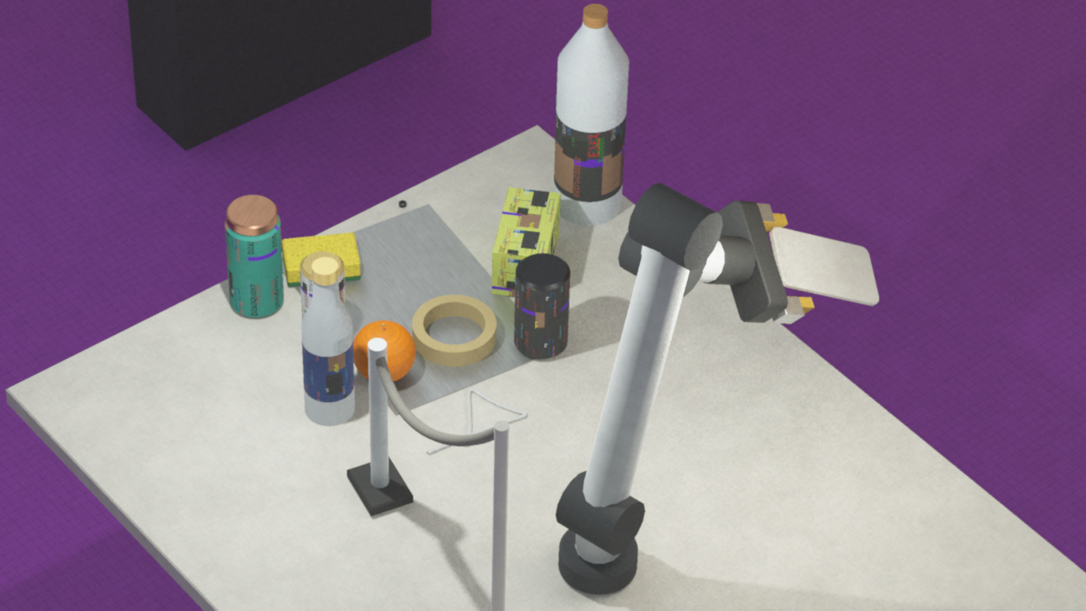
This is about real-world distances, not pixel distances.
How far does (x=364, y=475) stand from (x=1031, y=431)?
64.23 inches

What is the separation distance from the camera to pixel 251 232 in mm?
3763

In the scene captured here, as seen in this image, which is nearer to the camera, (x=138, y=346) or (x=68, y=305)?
(x=138, y=346)

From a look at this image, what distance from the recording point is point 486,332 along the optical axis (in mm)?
3815

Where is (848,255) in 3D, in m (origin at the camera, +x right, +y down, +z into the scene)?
(0.360, -0.059, 3.700)

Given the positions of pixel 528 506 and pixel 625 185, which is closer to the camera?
pixel 528 506

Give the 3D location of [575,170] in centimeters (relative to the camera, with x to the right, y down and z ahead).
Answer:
(4.1, -16.9, 394.4)

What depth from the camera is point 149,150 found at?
5407mm

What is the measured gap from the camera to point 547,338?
12.431 feet

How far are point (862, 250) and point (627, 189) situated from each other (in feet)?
5.444

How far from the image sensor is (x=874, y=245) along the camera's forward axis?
5.269 m

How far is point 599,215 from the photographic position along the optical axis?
399.3 cm

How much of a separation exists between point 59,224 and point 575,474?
1.825 meters

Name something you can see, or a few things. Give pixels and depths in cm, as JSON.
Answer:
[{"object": "bottle", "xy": [327, 350], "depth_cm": 364.3}]

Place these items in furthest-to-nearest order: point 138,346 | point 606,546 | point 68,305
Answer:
point 68,305 > point 138,346 > point 606,546

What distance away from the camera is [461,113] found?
5498 mm

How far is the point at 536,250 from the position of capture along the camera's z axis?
385.5cm

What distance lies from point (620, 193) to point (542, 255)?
266 mm
